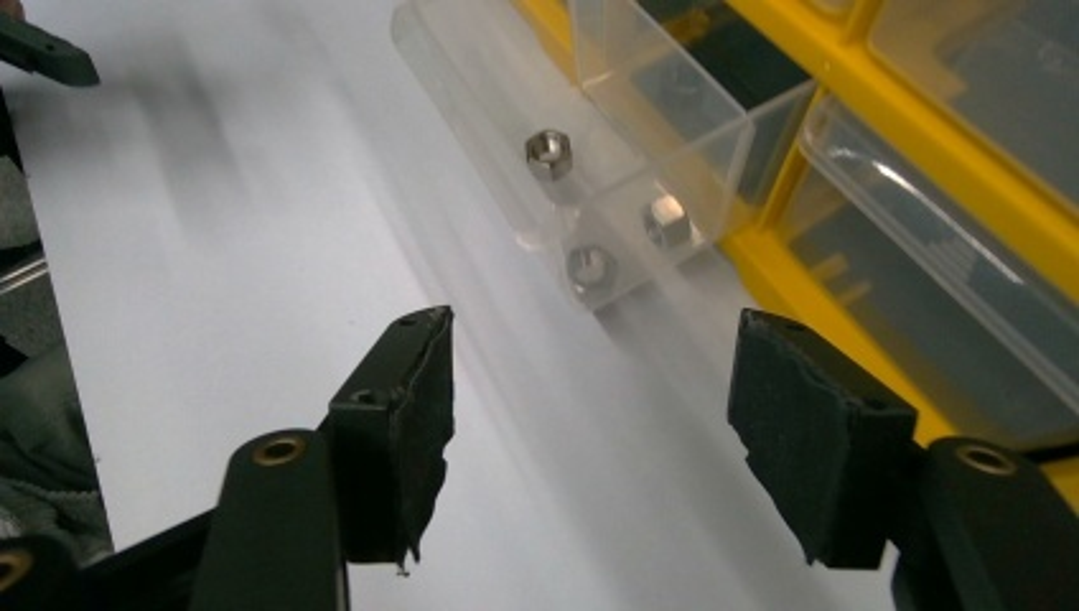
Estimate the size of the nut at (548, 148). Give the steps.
Real size: about 2.2 cm
Endpoints: (548, 131), (548, 179)
Apparent size = 179 - 131 = 48 px
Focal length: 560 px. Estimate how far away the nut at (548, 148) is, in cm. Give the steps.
Depth = focal length * real size / apparent size = 560 * 2.2 / 48 = 25.7 cm
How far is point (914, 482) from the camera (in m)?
0.068
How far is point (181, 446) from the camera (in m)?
0.256
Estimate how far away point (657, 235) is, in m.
0.208
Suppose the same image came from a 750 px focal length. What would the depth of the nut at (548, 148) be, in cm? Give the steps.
Depth = focal length * real size / apparent size = 750 * 2.2 / 48 = 34.4 cm
